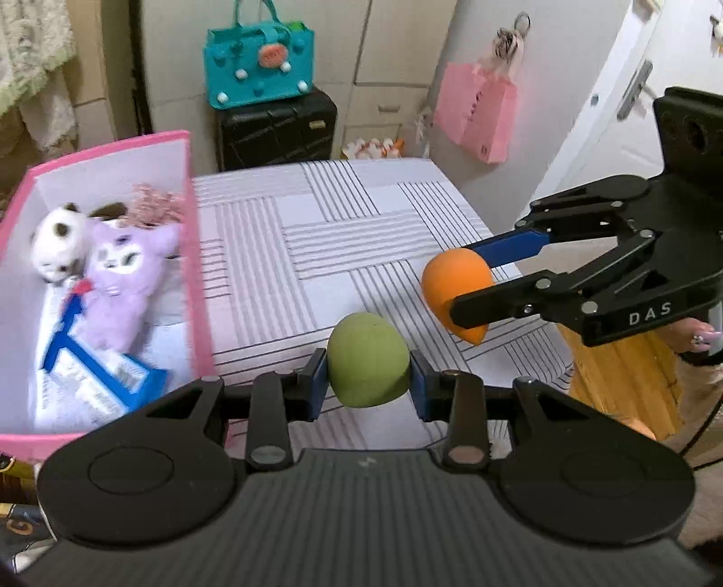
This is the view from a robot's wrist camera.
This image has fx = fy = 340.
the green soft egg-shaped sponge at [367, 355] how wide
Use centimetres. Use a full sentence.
The breadth of the green soft egg-shaped sponge at [367, 355] is about 3.4 cm.
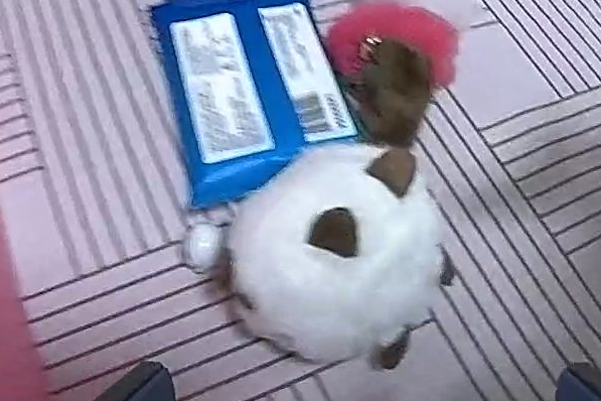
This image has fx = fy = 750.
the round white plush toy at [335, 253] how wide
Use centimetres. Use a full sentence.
The breadth of the round white plush toy at [335, 253] is about 7.7 cm.
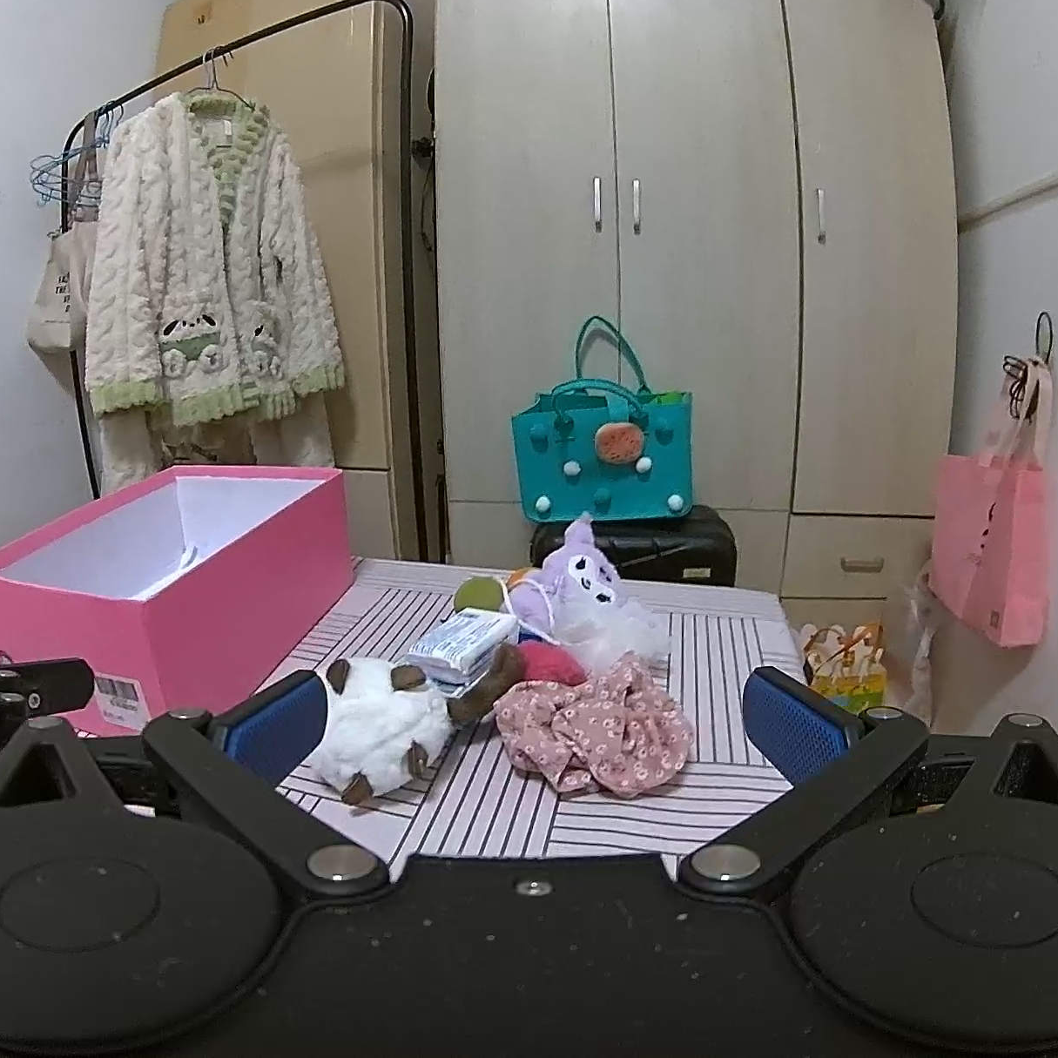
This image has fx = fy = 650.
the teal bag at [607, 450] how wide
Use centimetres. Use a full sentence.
The breadth of the teal bag at [607, 450] is about 28.9 cm.
